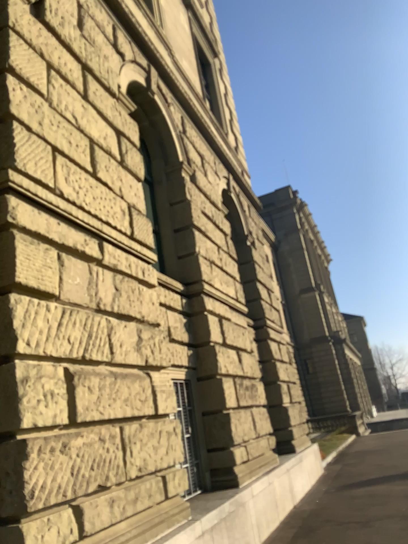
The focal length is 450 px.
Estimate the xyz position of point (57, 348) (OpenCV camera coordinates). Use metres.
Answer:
(-1.14, 0.65, 3.50)

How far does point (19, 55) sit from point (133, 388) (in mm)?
3353

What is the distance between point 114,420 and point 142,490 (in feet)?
2.31

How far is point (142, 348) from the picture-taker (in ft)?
15.6

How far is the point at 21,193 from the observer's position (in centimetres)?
358

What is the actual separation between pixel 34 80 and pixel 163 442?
3.86 meters

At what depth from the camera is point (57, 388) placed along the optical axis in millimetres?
3369

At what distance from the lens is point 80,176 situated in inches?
180

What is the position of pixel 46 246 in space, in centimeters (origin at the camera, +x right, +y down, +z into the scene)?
(-131, -17, 373)

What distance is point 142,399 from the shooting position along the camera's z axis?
450 centimetres

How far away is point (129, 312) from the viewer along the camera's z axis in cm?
473

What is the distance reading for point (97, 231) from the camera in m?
4.59

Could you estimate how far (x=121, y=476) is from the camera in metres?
3.76

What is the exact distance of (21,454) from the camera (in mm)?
2939

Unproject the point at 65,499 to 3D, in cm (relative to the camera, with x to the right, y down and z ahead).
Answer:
(-96, 163, 312)
